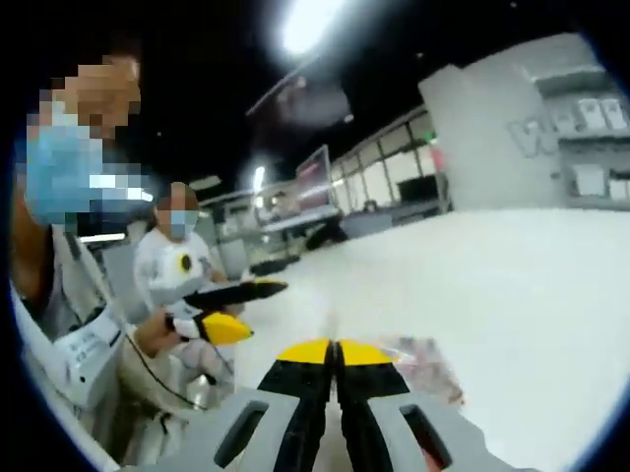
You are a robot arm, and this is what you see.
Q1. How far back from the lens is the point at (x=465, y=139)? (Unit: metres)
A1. 2.017

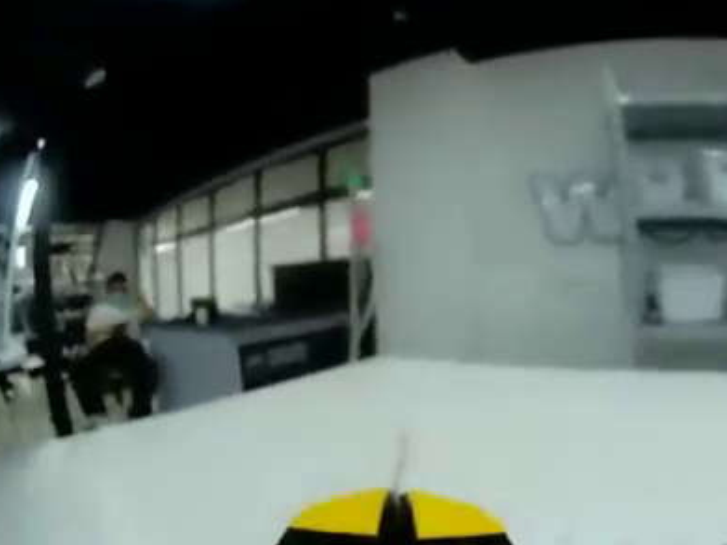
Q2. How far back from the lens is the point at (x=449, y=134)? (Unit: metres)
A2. 2.528

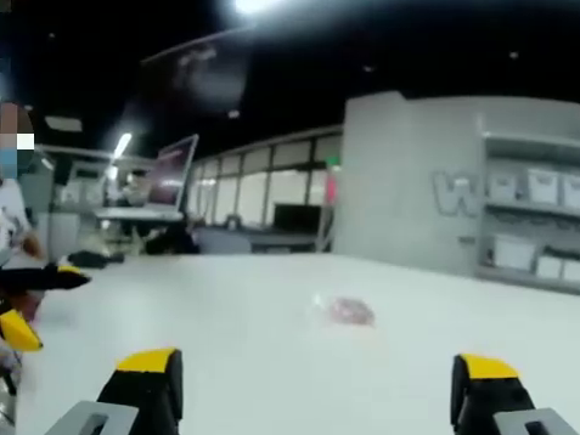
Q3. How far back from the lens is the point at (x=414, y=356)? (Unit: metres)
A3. 0.261

